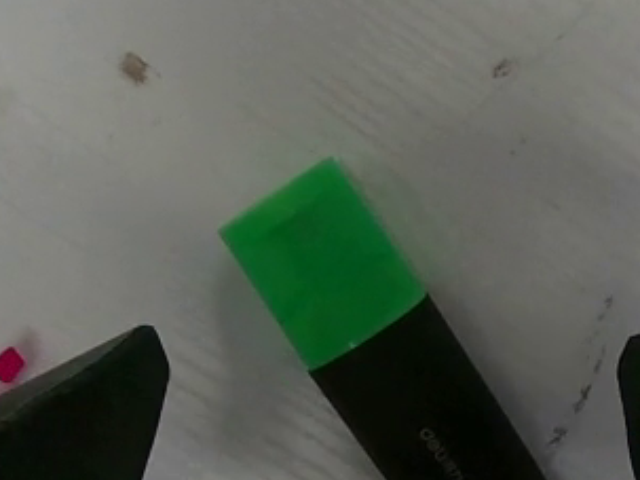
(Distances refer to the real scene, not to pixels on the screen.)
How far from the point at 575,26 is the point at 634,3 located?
0.46 inches

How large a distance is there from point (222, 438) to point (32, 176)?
0.218 feet

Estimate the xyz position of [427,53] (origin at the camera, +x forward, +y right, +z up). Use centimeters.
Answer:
(15.8, 2.1, 3.6)

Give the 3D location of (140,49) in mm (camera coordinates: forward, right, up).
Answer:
(170, -35, 37)

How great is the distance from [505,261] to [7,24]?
0.361 feet

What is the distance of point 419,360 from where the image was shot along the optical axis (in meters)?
0.152

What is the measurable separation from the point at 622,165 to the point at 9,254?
0.413 feet

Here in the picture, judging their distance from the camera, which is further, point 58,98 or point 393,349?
point 58,98

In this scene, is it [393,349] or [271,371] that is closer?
[393,349]

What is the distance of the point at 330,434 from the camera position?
0.563 ft

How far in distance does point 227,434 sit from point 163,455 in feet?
0.049

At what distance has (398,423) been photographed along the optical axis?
0.503ft

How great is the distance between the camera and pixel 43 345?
18.2cm

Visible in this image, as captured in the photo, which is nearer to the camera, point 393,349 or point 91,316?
point 393,349

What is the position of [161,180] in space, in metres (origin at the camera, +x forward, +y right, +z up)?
(0.172, -0.031, 0.012)

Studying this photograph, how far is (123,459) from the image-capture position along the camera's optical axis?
0.137 m

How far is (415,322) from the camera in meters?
0.152

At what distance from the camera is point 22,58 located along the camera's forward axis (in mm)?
175

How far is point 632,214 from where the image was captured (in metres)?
0.154

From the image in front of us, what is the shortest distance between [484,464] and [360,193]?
0.057m

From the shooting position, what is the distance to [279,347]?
0.171 meters
